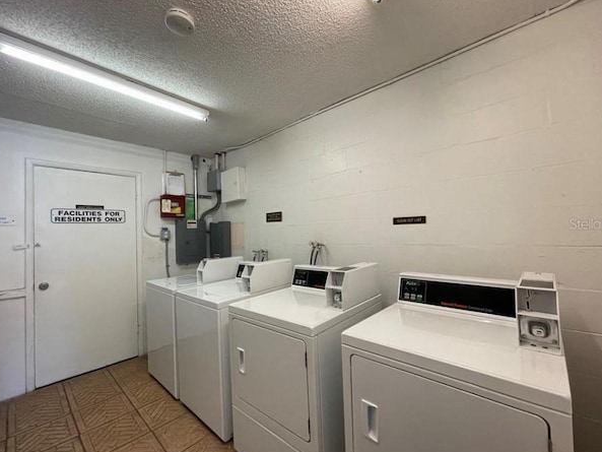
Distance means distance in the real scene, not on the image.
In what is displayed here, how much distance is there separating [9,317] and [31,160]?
4.90 ft

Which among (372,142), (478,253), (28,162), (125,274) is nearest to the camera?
(478,253)

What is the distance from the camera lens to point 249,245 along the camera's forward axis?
3307 mm

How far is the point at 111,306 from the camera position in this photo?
3.06m

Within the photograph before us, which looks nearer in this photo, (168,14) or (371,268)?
(168,14)

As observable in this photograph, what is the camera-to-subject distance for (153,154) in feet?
11.2

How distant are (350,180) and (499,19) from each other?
1.33 meters

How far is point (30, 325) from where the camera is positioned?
261 centimetres

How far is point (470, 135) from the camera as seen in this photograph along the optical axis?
1.66 m

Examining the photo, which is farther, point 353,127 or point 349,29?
point 353,127

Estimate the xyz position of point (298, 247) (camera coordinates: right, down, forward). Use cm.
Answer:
(-1, 22, 272)

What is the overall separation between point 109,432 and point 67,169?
2524 mm

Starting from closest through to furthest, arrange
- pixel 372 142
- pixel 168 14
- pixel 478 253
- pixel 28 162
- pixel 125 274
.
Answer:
pixel 168 14 < pixel 478 253 < pixel 372 142 < pixel 28 162 < pixel 125 274

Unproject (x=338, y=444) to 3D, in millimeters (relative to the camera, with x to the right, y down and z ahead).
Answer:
(210, 1193, 1429)

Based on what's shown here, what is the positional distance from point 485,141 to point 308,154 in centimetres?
150

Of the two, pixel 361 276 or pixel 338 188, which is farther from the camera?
pixel 338 188

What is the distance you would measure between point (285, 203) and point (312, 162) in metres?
0.55

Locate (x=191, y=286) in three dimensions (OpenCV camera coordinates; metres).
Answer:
(-1.00, 0.56, 2.43)

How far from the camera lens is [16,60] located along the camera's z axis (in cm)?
167

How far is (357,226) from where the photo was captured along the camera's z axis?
2235mm

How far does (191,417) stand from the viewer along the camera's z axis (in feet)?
7.10

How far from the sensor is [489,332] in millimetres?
1140

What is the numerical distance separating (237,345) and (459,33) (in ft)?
7.82
